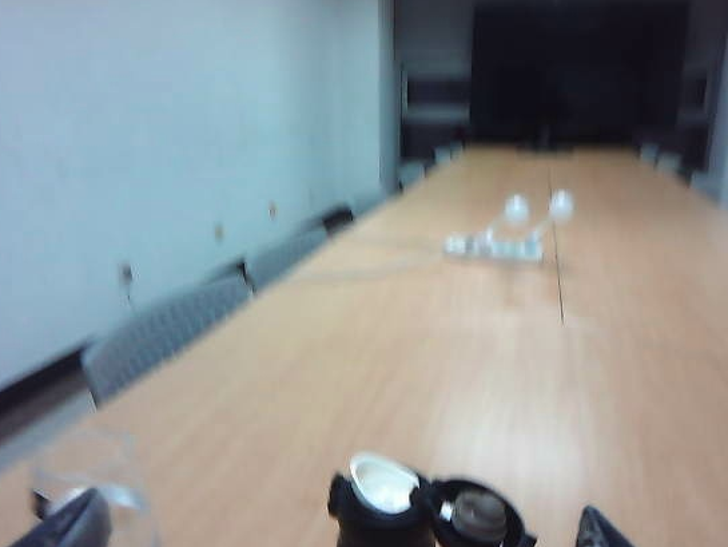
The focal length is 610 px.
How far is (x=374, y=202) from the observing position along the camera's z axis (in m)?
3.00

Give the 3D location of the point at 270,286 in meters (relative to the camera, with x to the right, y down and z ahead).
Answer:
(-0.249, 0.036, 1.635)

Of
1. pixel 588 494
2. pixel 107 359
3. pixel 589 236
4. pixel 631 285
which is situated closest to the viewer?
pixel 588 494

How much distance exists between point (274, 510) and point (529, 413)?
1.368 ft

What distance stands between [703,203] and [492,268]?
170.2 cm

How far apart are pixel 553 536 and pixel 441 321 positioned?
0.71 m

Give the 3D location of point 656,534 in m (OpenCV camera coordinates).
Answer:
(0.318, 0.283, 0.649)

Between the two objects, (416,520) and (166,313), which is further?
(166,313)

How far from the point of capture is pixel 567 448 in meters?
0.82

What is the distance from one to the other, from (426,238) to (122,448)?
1519mm

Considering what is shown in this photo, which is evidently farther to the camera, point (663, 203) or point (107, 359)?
point (663, 203)

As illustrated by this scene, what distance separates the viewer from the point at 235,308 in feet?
4.70

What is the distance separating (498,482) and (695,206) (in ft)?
8.51

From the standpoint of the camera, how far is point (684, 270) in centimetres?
170.8

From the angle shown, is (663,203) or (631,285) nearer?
(631,285)

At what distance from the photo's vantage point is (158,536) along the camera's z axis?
2.214ft

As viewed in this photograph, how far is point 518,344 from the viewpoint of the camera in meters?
1.20

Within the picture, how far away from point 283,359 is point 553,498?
585 mm

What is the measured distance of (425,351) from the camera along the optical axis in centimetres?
117.2

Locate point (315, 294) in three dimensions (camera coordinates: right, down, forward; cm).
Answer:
(-12.3, 5.5, 156.1)

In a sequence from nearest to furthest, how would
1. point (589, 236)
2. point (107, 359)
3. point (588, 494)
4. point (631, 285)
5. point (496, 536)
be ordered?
1. point (496, 536)
2. point (588, 494)
3. point (107, 359)
4. point (631, 285)
5. point (589, 236)

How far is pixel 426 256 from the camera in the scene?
1.96 meters

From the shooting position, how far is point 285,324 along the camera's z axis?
4.421 ft
